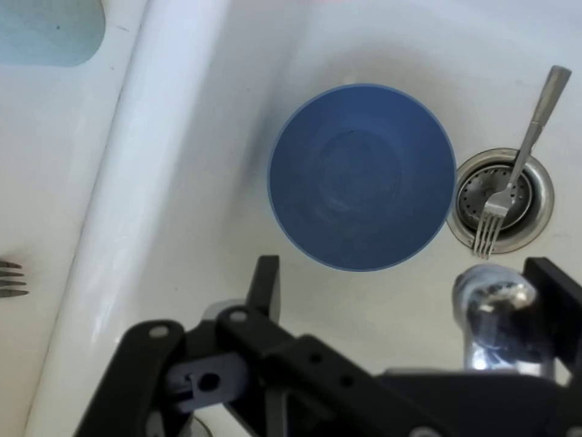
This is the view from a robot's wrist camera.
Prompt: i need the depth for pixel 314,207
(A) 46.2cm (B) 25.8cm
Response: (A)

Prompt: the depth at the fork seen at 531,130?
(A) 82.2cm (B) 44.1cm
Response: (B)

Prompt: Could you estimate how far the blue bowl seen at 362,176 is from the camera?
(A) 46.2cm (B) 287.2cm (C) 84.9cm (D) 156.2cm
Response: (A)

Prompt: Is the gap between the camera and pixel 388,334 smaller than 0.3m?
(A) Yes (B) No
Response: (B)

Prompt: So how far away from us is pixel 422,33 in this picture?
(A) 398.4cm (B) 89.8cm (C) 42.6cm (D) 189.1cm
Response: (C)

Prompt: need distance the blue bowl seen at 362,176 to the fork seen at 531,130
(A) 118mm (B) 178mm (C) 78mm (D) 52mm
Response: (B)

